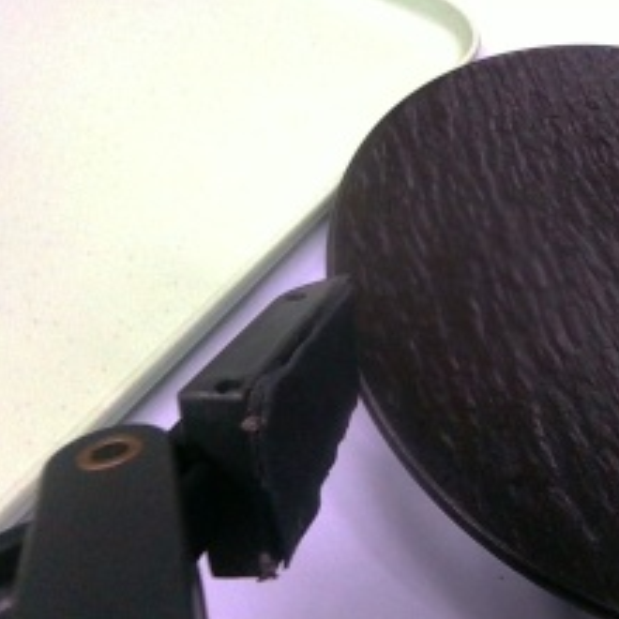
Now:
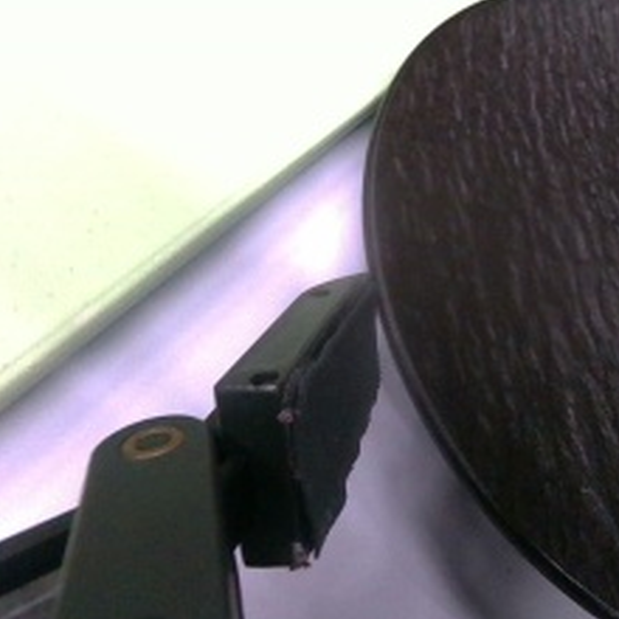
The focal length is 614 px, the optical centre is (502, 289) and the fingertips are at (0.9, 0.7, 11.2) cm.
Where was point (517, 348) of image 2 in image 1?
[481, 373]
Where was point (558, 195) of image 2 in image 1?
[515, 235]
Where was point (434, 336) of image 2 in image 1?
[396, 372]
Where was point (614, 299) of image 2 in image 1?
[578, 317]
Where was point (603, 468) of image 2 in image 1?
[572, 468]
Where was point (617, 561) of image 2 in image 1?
[585, 549]
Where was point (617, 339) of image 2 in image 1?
[584, 352]
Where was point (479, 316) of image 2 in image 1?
[442, 351]
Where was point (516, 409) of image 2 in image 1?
[480, 425]
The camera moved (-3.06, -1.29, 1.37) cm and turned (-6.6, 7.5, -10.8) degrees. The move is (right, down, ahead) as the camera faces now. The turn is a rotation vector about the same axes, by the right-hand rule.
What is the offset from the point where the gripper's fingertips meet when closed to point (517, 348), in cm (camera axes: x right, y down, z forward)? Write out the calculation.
Same point in image 1: (481, 373)
Lens distortion: small
With the camera's turn undone = (481, 373) rotated by (6.6, -7.5, 10.8) degrees = (392, 290)
Disparity in x = 392 - 517 = -125 px
Pixels from centre = 392 - 502 = -110 px
Depth = (focal length * move right - pixels from centre * move ahead) / disparity = (614 * (-3.06) - (-110) * 1.37) / (-125) = (-1878.84 - (-150.7)) / (-125) = -1728.14 / (-125) = 13.8 cm
Right of the camera = (x - centre x) * depth / focal length = (517 - 502) * 13.8 / 614 = 0.3 cm
Down from the camera = (y - centre y) * depth / focal length = (348 - 289) * 13.8 / 614 = 1.3 cm
From the fingertips = (right, down, depth) - fingertips = (0.3, 1.3, 13.8) - (0.9, 0.7, 11.2) = (-0.6, 0.6, 2.6) cm
Would the fingertips close on that exact spot? no
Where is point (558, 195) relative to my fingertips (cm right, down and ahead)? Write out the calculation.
Same point in image 1: (515, 235)
Lens distortion: small
With the camera's turn undone = (515, 235) rotated by (6.6, -7.5, 10.8) degrees = (451, 158)
Disparity in x = 451 - 558 = -107 px
Pixels from centre = 451 - 502 = -51 px
Depth = (focal length * move right - pixels from centre * move ahead) / disparity = (614 * (-3.06) - (-51) * 1.37) / (-107) = (-1878.84 - (-69.87)) / (-107) = -1808.97 / (-107) = 16.9 cm
Right of the camera = (x - centre x) * depth / focal length = (558 - 502) * 16.9 / 614 = 1.5 cm
Down from the camera = (y - centre y) * depth / focal length = (195 - 289) * 16.9 / 614 = -2.6 cm
From the fingertips = (right, down, depth) - fingertips = (1.5, -2.6, 16.9) - (0.9, 0.7, 11.2) = (0.6, -3.3, 5.7) cm
Would the fingertips close on that exact spot? no
